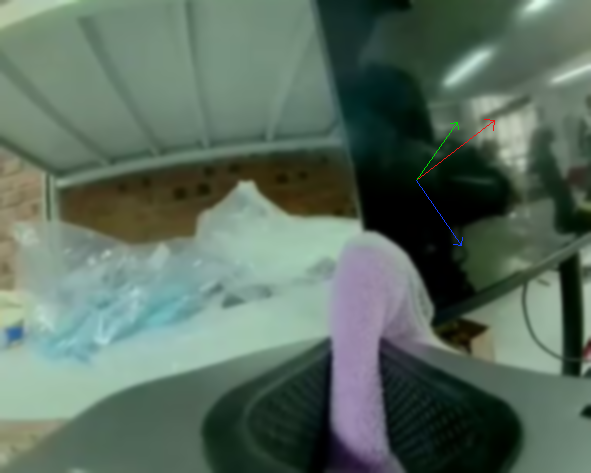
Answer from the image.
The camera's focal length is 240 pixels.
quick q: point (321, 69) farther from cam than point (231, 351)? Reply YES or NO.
YES.

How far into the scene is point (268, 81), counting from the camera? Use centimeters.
50.1 centimeters.

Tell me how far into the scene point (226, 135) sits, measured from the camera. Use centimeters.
74.4 centimeters.

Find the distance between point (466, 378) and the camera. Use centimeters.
5.6 centimeters.

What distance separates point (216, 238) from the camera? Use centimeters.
40.5 centimeters.

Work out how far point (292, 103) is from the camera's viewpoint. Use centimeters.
62.0 centimeters.

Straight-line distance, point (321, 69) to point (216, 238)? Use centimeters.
43.5 centimeters.

